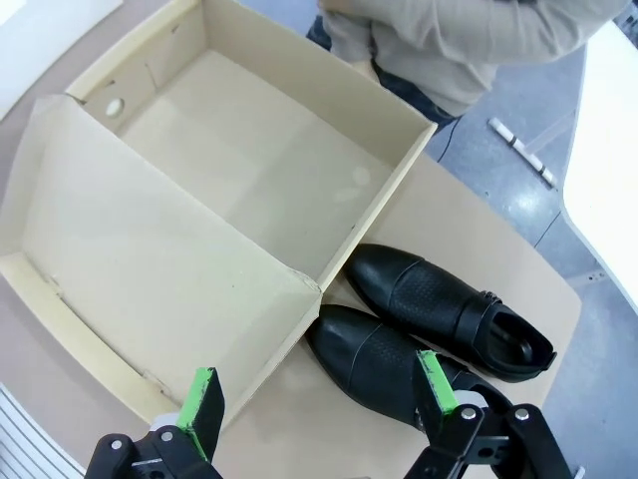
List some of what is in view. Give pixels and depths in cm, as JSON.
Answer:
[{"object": "shoes", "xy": [429, 314], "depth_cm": 36.0}, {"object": "open box", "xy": [249, 160], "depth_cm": 43.2}]

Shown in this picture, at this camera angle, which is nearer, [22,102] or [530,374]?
[530,374]

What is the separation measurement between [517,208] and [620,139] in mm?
996

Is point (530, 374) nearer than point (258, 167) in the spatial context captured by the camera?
Yes

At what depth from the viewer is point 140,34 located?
320 millimetres

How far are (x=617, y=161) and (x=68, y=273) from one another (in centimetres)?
99.7

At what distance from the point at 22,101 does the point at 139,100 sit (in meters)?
0.238

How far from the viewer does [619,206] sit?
1.818ft

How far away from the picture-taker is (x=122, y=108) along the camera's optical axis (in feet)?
1.262

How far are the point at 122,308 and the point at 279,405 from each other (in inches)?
7.87

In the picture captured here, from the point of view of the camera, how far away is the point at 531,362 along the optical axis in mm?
361

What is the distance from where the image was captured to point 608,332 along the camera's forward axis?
149.3cm

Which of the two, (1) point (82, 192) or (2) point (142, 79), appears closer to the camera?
(1) point (82, 192)

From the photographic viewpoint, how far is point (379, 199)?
1.058ft

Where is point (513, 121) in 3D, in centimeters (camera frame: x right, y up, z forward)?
(107.2, 70.0, 170.2)

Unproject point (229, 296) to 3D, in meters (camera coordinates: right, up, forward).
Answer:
(-0.075, -0.040, 0.301)

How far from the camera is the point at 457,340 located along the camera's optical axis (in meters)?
0.344

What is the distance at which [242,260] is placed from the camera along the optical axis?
291 millimetres
